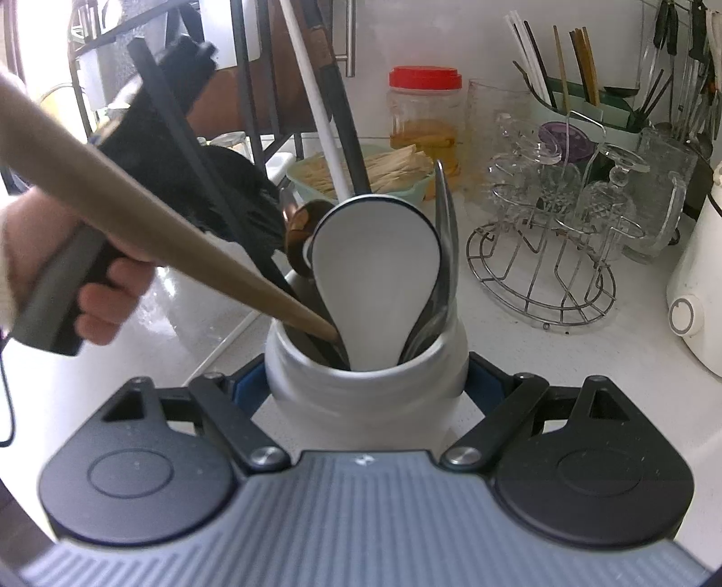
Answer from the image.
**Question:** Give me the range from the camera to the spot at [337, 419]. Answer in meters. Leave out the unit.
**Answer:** 0.091

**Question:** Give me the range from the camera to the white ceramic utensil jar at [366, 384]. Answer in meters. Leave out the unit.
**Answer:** 0.086

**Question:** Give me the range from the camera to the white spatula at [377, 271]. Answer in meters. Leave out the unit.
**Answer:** 0.097

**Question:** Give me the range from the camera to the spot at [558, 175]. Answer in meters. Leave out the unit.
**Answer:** 0.269

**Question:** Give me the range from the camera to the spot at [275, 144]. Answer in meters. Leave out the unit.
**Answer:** 0.411

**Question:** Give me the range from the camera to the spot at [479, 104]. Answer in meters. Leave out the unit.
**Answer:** 0.388

